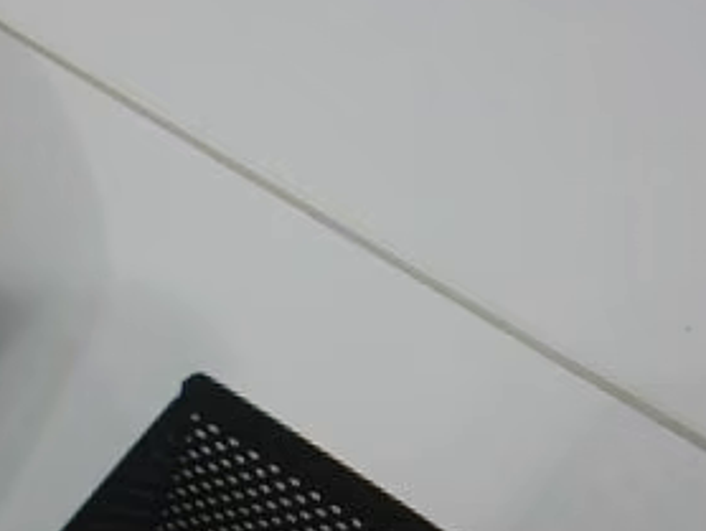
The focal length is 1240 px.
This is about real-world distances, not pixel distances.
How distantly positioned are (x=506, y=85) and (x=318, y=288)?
10.1 cm

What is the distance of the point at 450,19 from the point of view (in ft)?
1.271

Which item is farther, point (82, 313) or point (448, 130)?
point (448, 130)

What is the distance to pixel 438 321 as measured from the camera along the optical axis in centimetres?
31.5

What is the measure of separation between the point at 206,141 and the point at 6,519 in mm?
124

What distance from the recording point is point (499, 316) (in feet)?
1.052

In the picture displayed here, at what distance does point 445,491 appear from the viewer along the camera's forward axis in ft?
0.932

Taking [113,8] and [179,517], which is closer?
[179,517]

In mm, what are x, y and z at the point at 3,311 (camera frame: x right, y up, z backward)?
(-81, -10, -285)

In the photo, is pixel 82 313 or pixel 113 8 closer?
pixel 82 313

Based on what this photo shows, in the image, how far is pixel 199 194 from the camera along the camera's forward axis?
32.2 centimetres

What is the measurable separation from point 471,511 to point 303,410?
45 mm

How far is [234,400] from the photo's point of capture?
0.156 metres

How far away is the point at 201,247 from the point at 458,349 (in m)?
0.069

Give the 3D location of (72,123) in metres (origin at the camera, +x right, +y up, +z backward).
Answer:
(-0.074, 0.037, -0.327)

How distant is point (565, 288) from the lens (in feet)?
1.089

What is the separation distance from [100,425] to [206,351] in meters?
0.033

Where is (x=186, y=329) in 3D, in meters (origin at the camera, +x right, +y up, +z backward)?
(-0.040, -0.015, -0.295)

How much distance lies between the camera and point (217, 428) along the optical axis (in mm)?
160

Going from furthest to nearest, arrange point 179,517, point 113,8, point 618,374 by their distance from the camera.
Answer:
point 113,8
point 618,374
point 179,517

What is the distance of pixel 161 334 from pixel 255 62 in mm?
100

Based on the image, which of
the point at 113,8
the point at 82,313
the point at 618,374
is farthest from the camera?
the point at 113,8

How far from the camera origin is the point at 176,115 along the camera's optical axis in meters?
0.337
